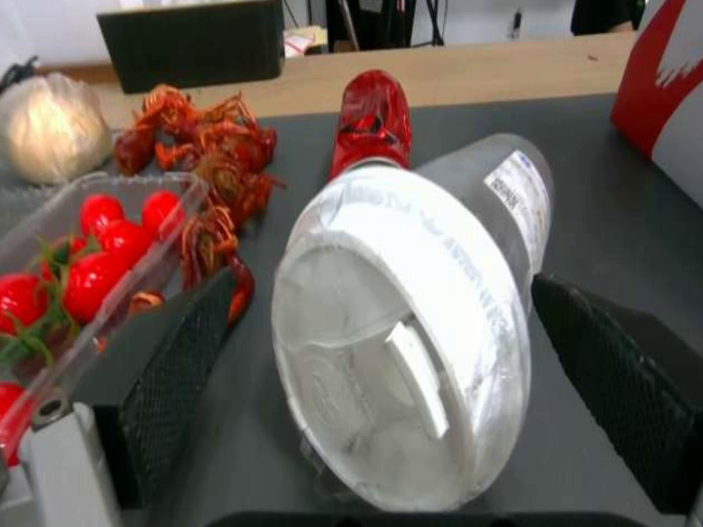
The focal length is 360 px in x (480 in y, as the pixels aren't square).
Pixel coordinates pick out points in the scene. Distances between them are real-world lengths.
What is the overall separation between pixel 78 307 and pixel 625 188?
0.354 meters

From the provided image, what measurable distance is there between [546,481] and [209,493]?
12.9cm

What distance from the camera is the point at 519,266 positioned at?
0.115 metres

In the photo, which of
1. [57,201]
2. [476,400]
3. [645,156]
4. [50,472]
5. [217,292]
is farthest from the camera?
[645,156]

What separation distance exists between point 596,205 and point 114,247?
1.015 feet

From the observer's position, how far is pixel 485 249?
0.313ft

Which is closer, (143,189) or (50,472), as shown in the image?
(50,472)

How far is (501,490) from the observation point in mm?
136

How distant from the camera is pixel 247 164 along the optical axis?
30.5 cm

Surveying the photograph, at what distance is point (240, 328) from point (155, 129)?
237mm

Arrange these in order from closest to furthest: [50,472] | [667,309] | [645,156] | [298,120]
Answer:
[50,472]
[667,309]
[645,156]
[298,120]

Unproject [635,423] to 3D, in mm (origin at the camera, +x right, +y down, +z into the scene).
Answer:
(63, 27, 80)

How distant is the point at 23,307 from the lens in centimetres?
19.1

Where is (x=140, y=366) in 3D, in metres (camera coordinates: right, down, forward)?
(-0.045, 0.016, 0.077)

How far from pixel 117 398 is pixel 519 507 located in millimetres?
131

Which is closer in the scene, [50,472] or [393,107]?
[50,472]

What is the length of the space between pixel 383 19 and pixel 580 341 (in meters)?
2.228

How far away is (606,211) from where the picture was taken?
244mm

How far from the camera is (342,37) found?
7.964ft

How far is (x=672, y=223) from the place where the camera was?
0.230 metres

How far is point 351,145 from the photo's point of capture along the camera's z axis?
210mm

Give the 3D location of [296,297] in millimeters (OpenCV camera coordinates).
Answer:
(-17, 8, 116)

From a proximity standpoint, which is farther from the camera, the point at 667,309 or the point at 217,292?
the point at 667,309
